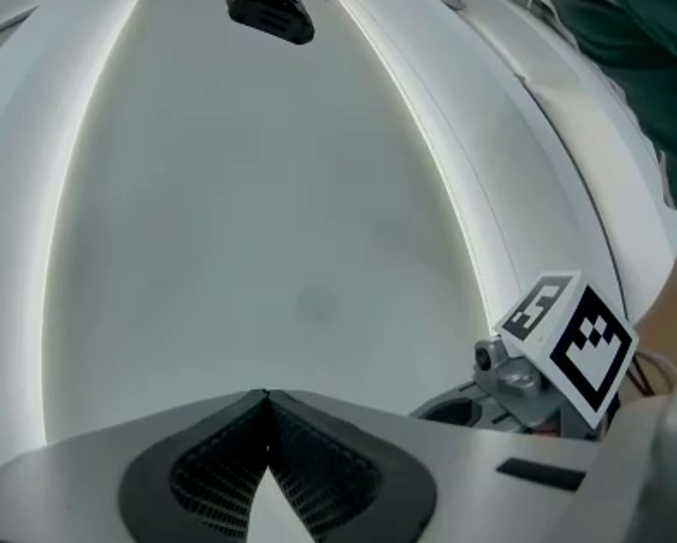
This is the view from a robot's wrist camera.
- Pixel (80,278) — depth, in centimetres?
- The camera is 27.1 cm from pixel (80,278).
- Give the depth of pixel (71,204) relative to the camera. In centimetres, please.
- I'd say 28.9 cm.
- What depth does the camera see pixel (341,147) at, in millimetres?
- The camera is 465 mm from pixel (341,147).
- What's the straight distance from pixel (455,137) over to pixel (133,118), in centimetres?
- roughly 64.1 cm
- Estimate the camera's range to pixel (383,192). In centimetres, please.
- Close to 45.9 cm.
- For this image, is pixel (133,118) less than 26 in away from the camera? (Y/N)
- Y
